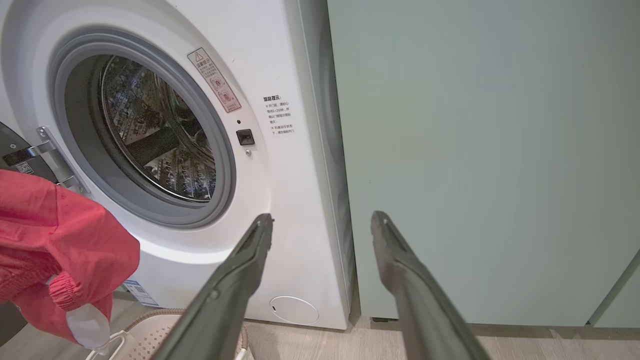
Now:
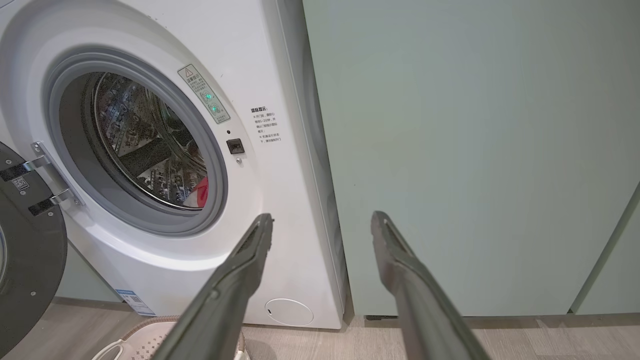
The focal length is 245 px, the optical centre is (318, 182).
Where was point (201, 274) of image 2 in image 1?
[207, 267]
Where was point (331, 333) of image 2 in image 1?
[336, 333]
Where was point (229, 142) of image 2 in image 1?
[239, 132]
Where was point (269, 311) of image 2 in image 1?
[273, 308]
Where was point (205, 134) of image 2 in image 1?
[214, 123]
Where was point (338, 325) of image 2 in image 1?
[343, 325]
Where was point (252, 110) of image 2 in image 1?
[264, 98]
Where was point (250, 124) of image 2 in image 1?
[262, 114]
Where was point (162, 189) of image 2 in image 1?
[169, 179]
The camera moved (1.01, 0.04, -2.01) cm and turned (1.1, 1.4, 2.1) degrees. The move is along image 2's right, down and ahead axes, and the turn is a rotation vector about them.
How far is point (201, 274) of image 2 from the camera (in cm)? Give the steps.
Same point in image 1: (207, 267)
Lens distortion: small
With the camera's turn undone = (207, 267) rotated by (-1.1, -1.4, -2.1) degrees = (202, 278)
Disparity in y = 278 - 274 = 4 px, too small to triangulate
Depth by eye ≈ 51.9 cm
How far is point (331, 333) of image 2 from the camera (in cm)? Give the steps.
Same point in image 1: (336, 333)
Lens distortion: small
With the camera's turn undone = (336, 333) rotated by (-1.1, -1.4, -2.1) degrees = (336, 339)
Disparity in y = 339 - 333 = 6 px, too small to triangulate
Depth by eye ≈ 58.1 cm
